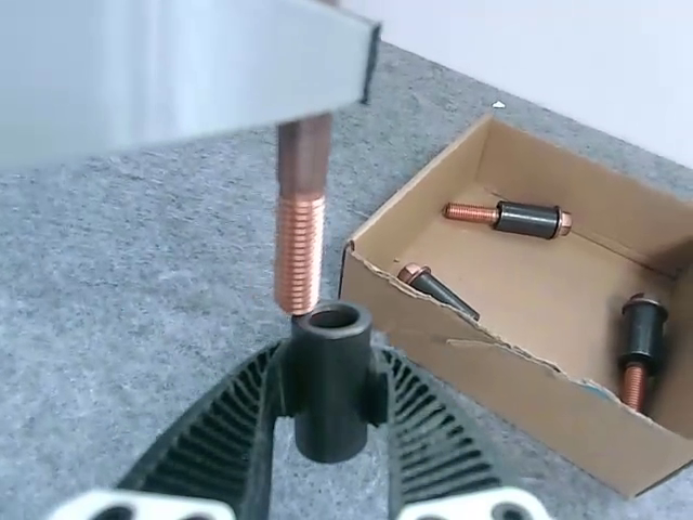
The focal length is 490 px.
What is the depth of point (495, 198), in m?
0.324
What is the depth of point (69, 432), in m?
0.189
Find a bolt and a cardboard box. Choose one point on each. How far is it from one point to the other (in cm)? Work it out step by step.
Bolt: at (547, 222), depth ≈ 29.3 cm
Cardboard box: at (619, 251), depth ≈ 30.1 cm
Offset across the image ≈ 5.0 cm
Depth offset = 30.1 - 29.3 = 0.8 cm
Total distance = √(offset across the image² + depth offset²) = √(5.0² + 0.8²) = 5.1 cm
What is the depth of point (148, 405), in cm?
20.0
